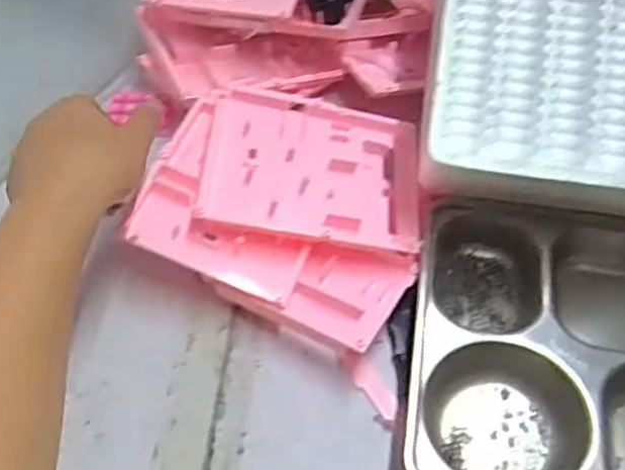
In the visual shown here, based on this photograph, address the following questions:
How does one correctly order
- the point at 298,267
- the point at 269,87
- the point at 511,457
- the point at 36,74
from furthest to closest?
1. the point at 36,74
2. the point at 269,87
3. the point at 298,267
4. the point at 511,457

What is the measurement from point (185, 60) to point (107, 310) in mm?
242

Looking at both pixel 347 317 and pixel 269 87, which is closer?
pixel 347 317

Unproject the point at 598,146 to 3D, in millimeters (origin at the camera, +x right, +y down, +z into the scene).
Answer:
(193, -60, 493)

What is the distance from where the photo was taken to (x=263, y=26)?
1.945 feet

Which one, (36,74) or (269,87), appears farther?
(36,74)

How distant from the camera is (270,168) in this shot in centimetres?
53.1

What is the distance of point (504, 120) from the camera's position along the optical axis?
0.50 meters

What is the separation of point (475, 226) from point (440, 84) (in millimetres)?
126

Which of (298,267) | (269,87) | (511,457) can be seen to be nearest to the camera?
(511,457)

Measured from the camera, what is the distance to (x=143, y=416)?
1.509 ft

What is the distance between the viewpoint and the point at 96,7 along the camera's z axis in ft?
2.60

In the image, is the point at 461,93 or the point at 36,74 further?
the point at 36,74

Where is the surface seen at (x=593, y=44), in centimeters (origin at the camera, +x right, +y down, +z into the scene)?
(18.9, -12.8, 49.2)

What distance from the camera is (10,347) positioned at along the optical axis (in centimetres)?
31.8

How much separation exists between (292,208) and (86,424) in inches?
7.93

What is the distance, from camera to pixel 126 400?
0.47 m

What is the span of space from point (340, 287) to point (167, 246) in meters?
0.12

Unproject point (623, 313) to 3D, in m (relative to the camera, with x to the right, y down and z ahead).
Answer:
(0.226, 0.057, 0.529)

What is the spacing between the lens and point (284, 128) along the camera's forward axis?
54.9 centimetres

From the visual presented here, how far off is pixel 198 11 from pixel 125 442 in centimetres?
36.2

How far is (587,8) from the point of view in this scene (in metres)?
0.50

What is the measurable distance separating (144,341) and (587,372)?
11.46 inches
